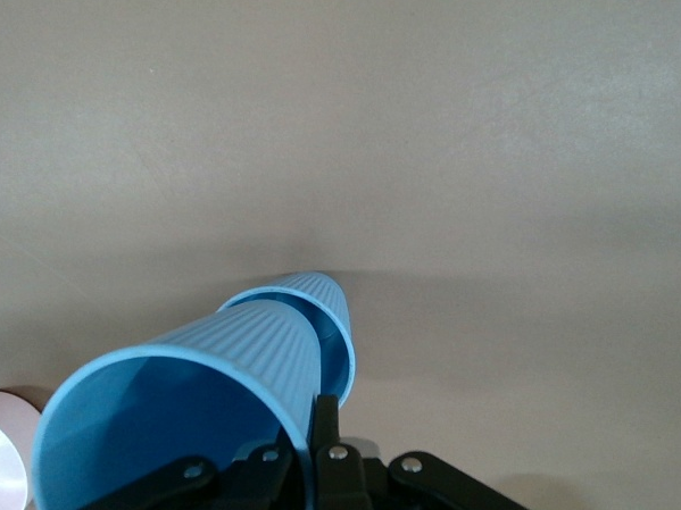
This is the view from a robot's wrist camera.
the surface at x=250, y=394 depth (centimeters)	21.4
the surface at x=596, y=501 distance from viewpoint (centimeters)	33.4
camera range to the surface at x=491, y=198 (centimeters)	30.3
